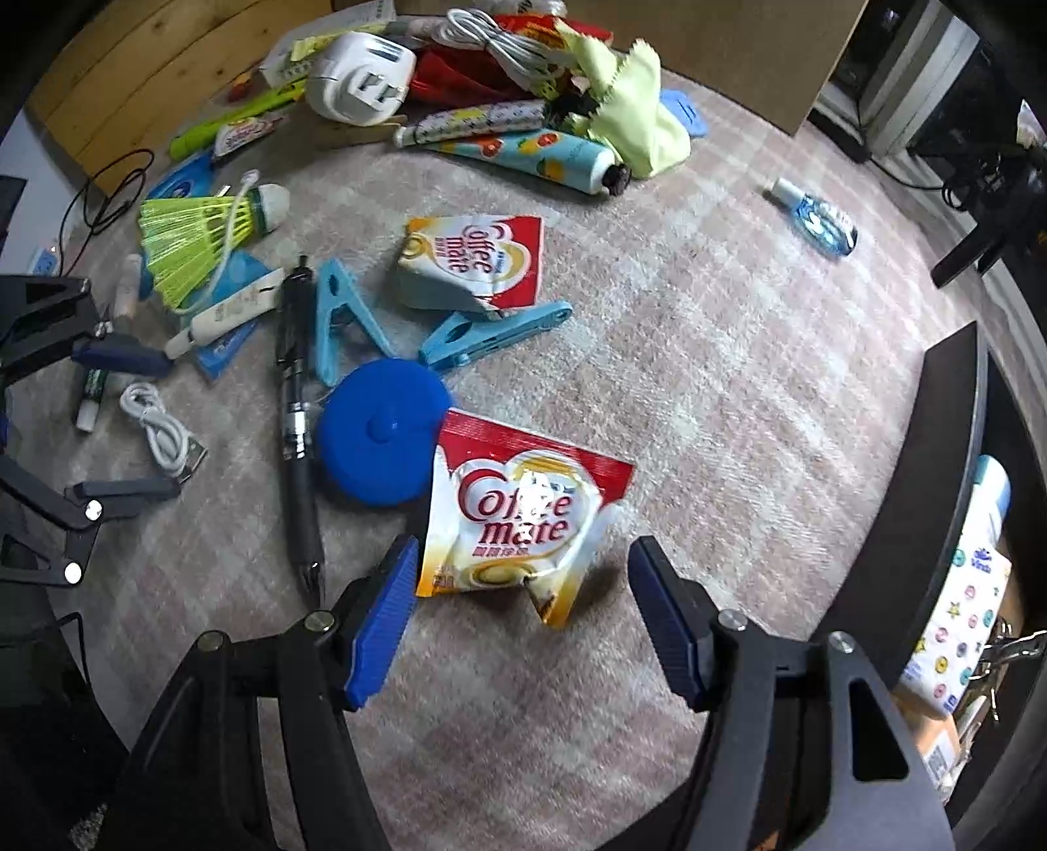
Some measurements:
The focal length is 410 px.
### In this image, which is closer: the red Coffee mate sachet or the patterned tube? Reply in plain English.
From the camera's viewpoint, the closer of the red Coffee mate sachet and the patterned tube is the red Coffee mate sachet.

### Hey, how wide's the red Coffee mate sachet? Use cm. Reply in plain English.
From the image, the width of the red Coffee mate sachet is estimated at 5.1 centimeters.

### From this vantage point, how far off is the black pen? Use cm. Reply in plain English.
The range from the camera to the black pen is 13.0 centimeters.

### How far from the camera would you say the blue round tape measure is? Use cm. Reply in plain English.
The distance between the lens and the blue round tape measure is 12.3 centimeters.

